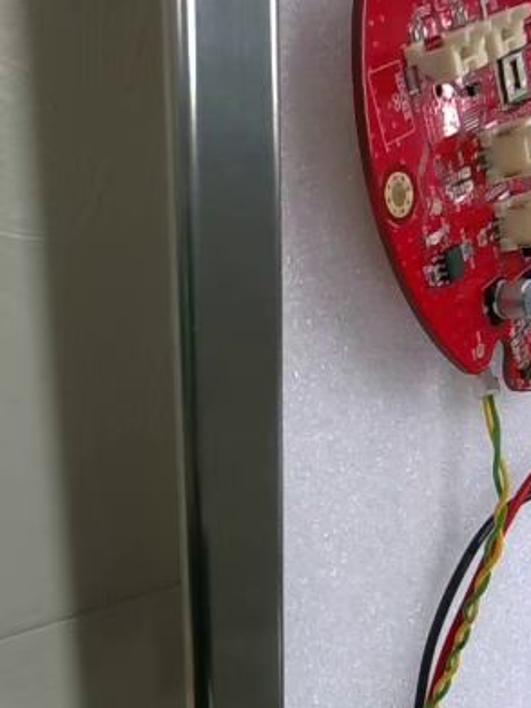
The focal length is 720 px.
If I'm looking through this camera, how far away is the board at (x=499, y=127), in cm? 13.6 centimetres or so.
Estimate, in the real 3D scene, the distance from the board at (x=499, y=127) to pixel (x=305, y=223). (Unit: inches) Close to 1.6 inches.
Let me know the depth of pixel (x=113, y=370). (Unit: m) The camera is 0.103 metres from pixel (x=113, y=370).
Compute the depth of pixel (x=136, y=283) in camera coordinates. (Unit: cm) About 10.4 centimetres from the camera.
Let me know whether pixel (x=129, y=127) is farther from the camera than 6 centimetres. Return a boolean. true
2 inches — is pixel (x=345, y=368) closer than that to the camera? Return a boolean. false
